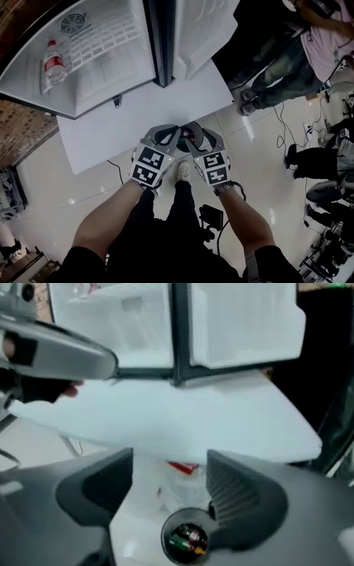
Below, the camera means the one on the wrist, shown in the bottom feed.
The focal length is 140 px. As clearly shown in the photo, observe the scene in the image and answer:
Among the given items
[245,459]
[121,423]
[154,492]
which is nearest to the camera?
[245,459]

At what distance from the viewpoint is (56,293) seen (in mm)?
195

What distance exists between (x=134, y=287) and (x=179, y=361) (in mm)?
259

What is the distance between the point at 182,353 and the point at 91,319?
0.446 metres

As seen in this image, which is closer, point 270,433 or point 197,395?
point 270,433

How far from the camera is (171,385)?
1.105 feet

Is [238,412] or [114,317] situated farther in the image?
[114,317]

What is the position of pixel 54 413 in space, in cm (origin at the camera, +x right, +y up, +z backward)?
(-30.4, 0.8, -27.0)

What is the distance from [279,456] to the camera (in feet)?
0.590

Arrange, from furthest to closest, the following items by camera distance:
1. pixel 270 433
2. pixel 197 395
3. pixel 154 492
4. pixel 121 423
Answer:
pixel 154 492, pixel 197 395, pixel 121 423, pixel 270 433

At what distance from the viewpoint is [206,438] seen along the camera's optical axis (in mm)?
221

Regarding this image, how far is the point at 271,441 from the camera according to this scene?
0.659ft

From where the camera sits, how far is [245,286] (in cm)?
18.2

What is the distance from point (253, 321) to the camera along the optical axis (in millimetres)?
238

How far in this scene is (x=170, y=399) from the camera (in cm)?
29.5

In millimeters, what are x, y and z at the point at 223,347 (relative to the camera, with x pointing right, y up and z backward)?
(93, 142, -227)

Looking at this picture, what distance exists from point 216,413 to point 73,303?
22.45 inches

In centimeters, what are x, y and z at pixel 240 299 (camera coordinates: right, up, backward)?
(14.8, 25.7, -20.1)

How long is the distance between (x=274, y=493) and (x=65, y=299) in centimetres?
60.7

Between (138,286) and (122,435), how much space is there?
373 millimetres

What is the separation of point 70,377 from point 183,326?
220 millimetres

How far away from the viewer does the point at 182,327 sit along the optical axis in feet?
0.689

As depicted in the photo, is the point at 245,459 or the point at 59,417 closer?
the point at 245,459
